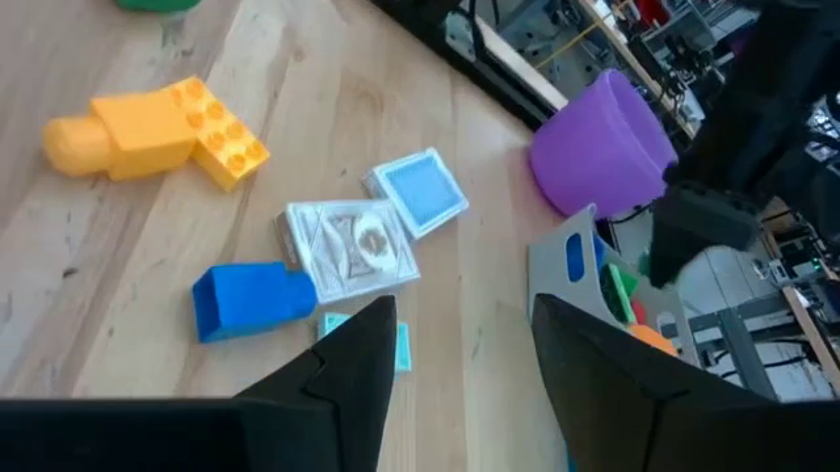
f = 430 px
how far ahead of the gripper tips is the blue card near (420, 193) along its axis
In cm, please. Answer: 24.9 centimeters forward.
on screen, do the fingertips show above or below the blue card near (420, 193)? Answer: In the 2D image, the fingertips are below the blue card near (420, 193).
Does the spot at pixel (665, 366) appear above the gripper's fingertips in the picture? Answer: No.
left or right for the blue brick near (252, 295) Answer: Confirmed: left.
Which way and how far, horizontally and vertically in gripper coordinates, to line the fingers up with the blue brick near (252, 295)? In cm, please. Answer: The sideways and vertical offset from the gripper's axis to the blue brick near (252, 295) is 9.6 centimeters left and 4.6 centimeters down.
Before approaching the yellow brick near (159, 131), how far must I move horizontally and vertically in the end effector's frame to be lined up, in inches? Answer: The gripper should go 5.7 inches left and 1.2 inches up.
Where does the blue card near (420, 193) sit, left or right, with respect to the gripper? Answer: Left.
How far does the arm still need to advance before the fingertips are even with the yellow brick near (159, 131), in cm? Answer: 12.3 centimeters in the pointing direction.
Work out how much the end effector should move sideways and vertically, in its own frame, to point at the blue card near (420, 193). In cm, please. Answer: The in-plane displacement from the gripper axis to the blue card near (420, 193) amounts to 1.3 centimeters left and 3.5 centimeters down.
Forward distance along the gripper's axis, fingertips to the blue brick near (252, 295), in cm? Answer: About 9.1 centimeters, forward only.
